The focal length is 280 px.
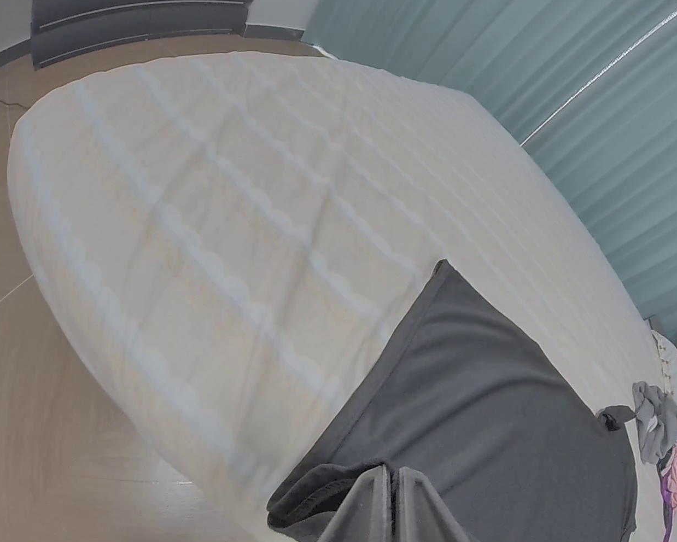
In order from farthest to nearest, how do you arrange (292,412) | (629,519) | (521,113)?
(521,113) → (629,519) → (292,412)

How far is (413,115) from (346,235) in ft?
1.508

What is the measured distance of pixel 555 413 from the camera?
0.889ft

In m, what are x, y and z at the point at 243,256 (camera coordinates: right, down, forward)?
(-0.076, -0.013, 0.231)

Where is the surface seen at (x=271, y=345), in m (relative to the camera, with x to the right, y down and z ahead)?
(-0.049, 0.052, 0.199)

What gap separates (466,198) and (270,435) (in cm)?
46.9

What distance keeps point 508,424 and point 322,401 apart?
20.6 centimetres

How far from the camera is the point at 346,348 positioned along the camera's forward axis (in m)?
0.222

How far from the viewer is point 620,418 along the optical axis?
1.068 ft

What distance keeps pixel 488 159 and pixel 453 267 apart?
52.5 centimetres

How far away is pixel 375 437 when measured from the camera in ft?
0.602

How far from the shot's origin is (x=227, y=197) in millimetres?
257

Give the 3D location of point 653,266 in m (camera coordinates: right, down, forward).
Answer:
(1.721, -0.136, 1.003)

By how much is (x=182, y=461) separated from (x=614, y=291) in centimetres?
130.6

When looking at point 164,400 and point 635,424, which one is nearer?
point 164,400

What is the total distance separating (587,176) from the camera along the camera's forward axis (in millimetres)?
1117

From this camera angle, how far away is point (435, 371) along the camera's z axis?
0.775 feet

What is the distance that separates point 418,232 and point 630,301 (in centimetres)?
135.1

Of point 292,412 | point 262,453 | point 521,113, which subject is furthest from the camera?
point 521,113

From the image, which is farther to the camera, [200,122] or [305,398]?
[200,122]

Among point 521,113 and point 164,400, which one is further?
point 521,113

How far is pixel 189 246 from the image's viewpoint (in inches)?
8.55

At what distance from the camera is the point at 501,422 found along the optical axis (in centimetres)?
23.2
